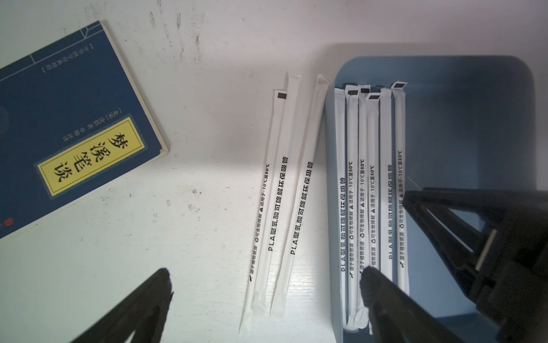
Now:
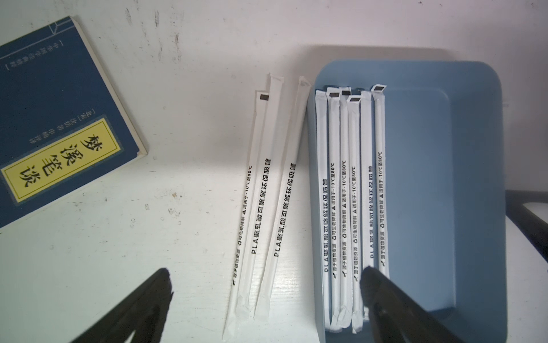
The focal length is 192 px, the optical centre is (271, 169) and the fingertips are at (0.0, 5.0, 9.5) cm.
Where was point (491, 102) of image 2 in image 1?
[522, 97]
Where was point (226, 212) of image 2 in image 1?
[244, 209]
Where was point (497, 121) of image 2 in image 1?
[529, 118]
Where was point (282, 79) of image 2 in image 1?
[299, 77]
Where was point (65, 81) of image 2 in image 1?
[94, 82]
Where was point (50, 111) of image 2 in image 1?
[81, 110]
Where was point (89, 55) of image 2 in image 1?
[116, 57]
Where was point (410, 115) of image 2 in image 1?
[432, 113]
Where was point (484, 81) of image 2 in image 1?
[514, 76]
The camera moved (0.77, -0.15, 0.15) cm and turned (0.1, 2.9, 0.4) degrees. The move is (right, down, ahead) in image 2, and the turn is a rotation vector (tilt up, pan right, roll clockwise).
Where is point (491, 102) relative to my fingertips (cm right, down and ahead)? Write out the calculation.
Match in image 1: (522, 97)
Lens distortion: small
With the camera's turn undone = (522, 97) rotated by (-0.1, -2.9, -0.4) degrees = (497, 100)
Disparity in x = 497 − 491 = 6 px, too small to triangulate
Estimated depth ≈ 18.8 cm
Right of the camera ≈ 21.7 cm
Down from the camera ≈ -6.2 cm
From the fingertips = (right, down, depth) − fingertips = (21.7, -6.2, 18.8) − (0.0, 5.0, 9.5) = (21.7, -11.2, 9.3) cm
Is that point where the fingertips would close? no
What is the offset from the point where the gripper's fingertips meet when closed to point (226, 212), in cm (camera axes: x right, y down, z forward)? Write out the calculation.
Match in image 1: (244, 209)
Lens distortion: small
With the camera's turn undone = (244, 209) rotated by (-0.1, -2.9, -0.4) degrees = (234, 210)
Disparity in x = 234 − 226 = 8 px, too small to triangulate
Estimated depth ≈ 19.3 cm
Right of the camera ≈ -4.5 cm
Down from the camera ≈ 4.1 cm
From the fingertips = (right, down, depth) − fingertips = (-4.5, 4.1, 19.3) − (0.0, 5.0, 9.5) = (-4.5, -0.9, 9.8) cm
Is that point where the fingertips would close? no
